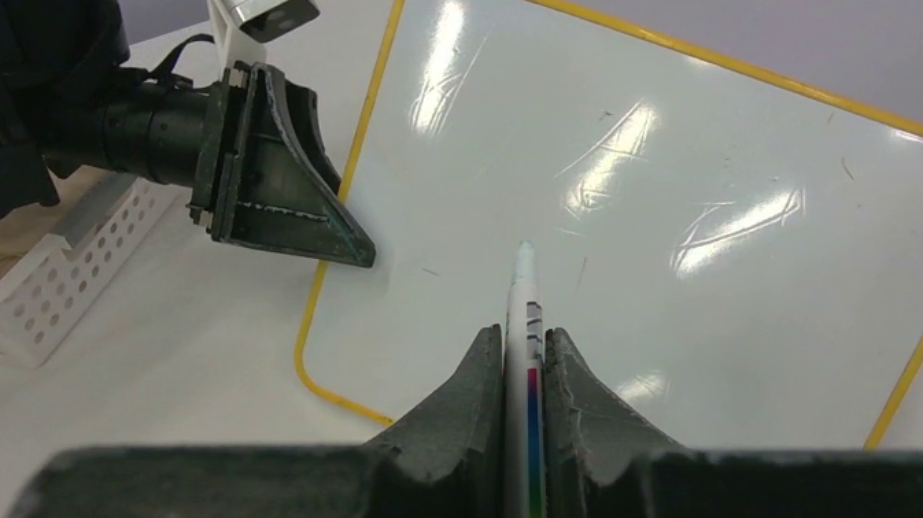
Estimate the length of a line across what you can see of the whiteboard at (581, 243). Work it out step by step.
Physical span ≈ 34.0 cm
Endpoints: (349, 165), (920, 358)
Span in pixels = √((920 − 349)² + (358 − 165)²) = 603 px
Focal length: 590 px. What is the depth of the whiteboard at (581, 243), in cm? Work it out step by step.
Distance from the camera = focal length × physical span ÷ span in pixels = 590 × 34.0 ÷ 603 = 33.3 cm
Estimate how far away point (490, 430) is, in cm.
9.3
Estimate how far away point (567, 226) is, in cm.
34.4
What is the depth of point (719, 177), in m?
0.317
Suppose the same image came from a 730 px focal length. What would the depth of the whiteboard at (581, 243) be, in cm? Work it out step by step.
Distance from the camera = focal length × physical span ÷ span in pixels = 730 × 34.0 ÷ 603 = 41.2 cm
